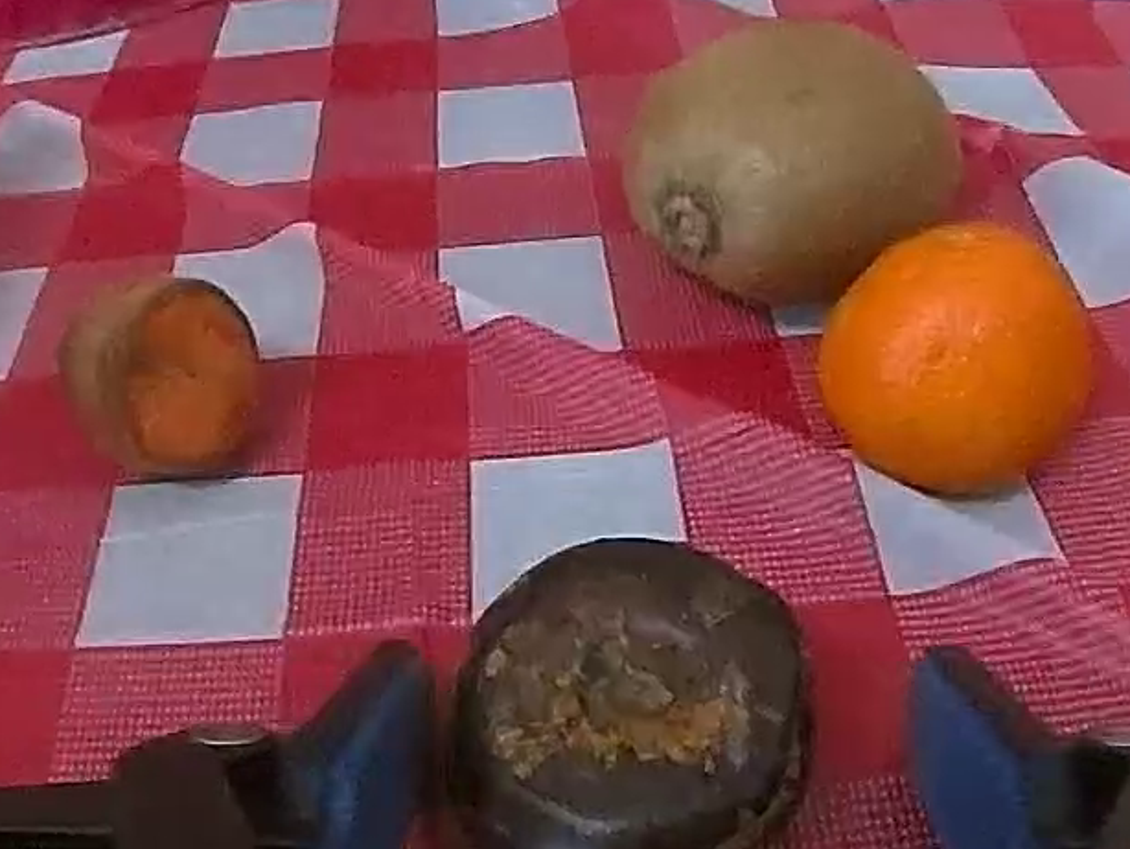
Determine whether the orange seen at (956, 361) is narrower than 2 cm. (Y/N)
N
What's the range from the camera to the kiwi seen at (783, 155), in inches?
8.4 in
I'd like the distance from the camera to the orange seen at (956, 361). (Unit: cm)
18.1 cm
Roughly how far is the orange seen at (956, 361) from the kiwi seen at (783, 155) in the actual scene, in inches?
1.9 in
